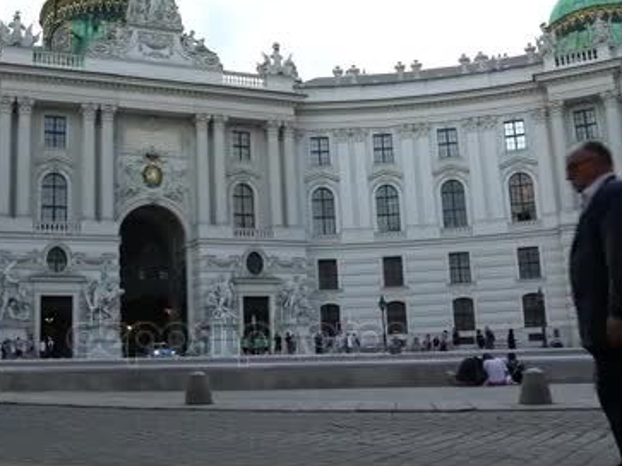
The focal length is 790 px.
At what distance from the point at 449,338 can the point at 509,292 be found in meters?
4.92

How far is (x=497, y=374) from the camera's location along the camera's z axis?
69.2ft

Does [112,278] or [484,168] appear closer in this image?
[112,278]

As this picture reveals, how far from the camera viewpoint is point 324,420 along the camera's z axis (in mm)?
12283

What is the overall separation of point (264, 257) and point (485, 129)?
57.8ft

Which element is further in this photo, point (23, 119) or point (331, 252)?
point (331, 252)

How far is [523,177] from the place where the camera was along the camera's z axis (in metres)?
53.6

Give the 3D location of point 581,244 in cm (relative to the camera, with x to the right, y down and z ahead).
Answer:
(192, 8, 583)

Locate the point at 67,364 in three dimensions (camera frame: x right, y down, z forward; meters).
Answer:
(-7.86, 4.25, 24.85)

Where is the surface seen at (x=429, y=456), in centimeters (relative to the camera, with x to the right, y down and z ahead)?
(119, 228, 818)

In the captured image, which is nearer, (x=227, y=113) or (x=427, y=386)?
(x=427, y=386)

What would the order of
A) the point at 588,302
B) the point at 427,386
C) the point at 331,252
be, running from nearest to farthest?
the point at 588,302 < the point at 427,386 < the point at 331,252

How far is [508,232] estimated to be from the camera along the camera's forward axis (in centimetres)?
5267

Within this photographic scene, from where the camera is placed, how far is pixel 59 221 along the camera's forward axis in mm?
45290

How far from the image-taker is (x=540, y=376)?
1430cm

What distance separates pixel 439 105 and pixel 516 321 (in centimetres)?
1542

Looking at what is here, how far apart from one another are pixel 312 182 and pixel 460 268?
11404 millimetres

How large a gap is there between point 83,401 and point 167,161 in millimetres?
35523

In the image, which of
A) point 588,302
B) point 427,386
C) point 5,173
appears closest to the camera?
point 588,302

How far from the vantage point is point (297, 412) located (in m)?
13.6

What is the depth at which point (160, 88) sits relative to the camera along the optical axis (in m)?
49.2

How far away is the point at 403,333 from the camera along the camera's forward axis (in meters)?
51.9

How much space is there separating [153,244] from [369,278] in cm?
1496
